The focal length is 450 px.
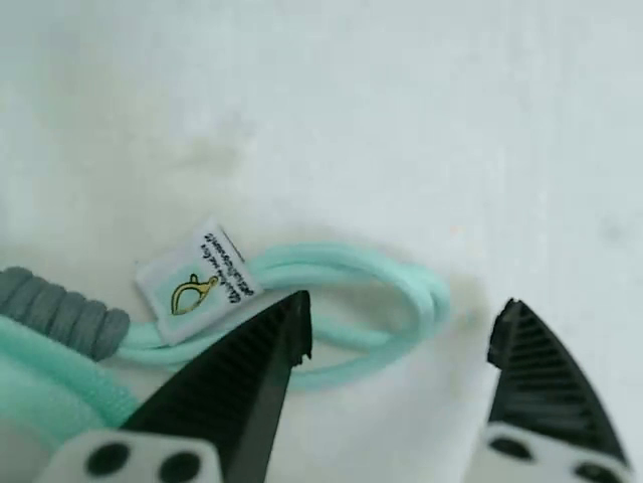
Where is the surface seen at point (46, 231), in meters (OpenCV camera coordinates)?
(-0.102, -0.004, 0.163)

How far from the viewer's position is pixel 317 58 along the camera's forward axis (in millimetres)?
172

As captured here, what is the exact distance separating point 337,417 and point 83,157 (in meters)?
0.130

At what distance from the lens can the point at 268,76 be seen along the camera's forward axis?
17.0cm

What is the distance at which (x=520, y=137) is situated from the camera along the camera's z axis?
167 millimetres

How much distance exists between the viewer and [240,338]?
115 mm

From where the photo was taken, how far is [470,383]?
158 millimetres

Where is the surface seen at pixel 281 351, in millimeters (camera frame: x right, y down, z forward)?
(-13, 28, 116)

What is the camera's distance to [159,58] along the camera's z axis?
0.557 feet

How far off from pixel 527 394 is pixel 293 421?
0.088 meters

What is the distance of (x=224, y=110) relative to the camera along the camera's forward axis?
16.8cm

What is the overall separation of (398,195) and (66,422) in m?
0.132

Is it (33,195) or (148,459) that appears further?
(33,195)

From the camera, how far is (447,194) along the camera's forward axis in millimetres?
165

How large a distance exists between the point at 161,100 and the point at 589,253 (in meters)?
0.165

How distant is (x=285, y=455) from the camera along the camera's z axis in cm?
15.5

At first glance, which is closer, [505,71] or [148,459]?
[148,459]

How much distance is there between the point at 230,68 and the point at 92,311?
99 millimetres

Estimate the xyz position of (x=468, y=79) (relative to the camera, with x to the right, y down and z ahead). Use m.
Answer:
(0.051, -0.061, 0.170)

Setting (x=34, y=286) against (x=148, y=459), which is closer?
(x=148, y=459)

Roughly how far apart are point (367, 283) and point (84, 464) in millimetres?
103
